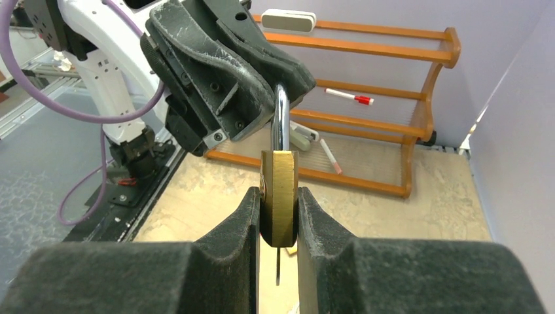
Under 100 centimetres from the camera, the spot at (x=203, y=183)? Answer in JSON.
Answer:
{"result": true}
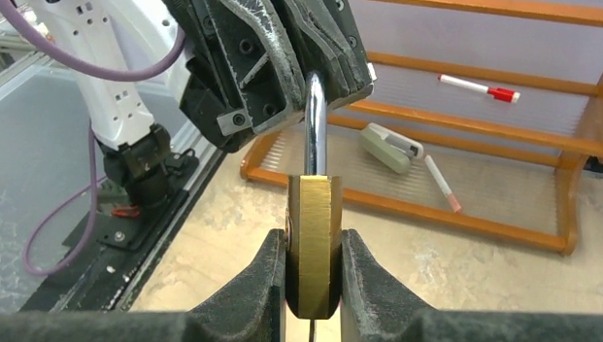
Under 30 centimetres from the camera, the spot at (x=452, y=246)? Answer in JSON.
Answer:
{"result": false}
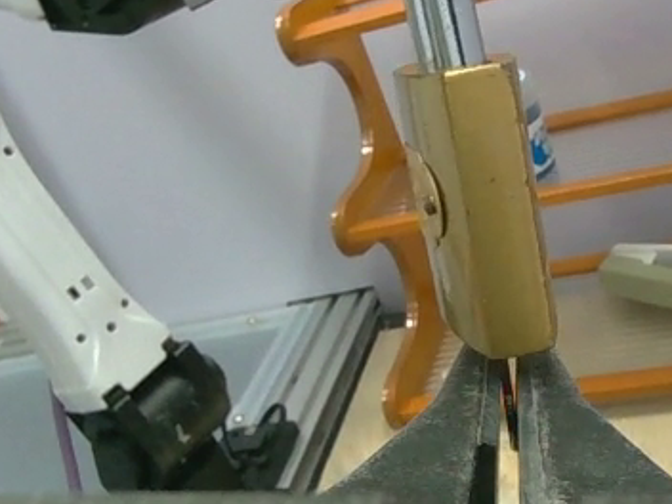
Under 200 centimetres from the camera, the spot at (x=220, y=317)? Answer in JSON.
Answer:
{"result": true}
